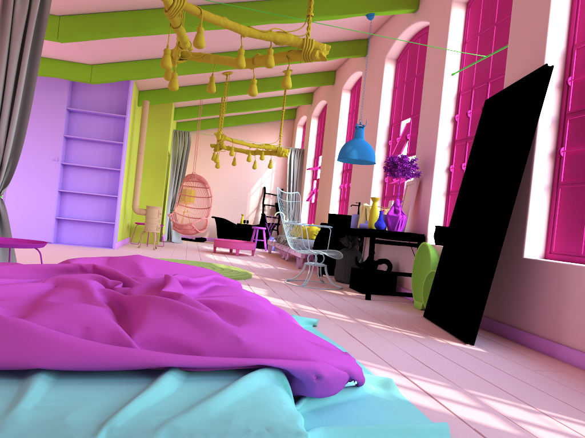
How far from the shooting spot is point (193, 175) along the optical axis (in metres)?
10.8

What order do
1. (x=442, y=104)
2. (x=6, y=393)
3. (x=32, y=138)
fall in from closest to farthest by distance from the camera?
(x=6, y=393)
(x=442, y=104)
(x=32, y=138)

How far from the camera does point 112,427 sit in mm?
1368

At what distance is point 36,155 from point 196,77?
319 cm

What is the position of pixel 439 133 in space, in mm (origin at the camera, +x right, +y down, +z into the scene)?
(1729, -1079, 5954)

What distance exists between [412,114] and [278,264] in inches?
142

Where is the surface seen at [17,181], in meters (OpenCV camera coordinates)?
(-4.60, -0.73, 8.49)

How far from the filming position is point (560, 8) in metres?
4.22

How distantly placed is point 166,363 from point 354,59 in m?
8.81

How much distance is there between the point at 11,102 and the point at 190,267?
258 cm

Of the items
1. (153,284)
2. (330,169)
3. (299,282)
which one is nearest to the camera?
(153,284)

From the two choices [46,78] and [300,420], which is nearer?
[300,420]

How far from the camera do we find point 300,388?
6.84 feet

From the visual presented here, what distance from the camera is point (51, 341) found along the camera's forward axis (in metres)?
1.59

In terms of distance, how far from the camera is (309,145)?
12.8 metres

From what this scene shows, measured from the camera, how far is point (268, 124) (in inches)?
583

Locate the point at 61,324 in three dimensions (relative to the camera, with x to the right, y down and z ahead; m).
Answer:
(-0.77, 0.33, 1.69)

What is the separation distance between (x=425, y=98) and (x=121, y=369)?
560 cm

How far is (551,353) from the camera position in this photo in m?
3.75

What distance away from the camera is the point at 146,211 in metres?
9.66

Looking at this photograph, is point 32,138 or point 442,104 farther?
point 32,138

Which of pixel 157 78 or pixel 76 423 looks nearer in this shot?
pixel 76 423

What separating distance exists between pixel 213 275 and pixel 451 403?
54.9 inches
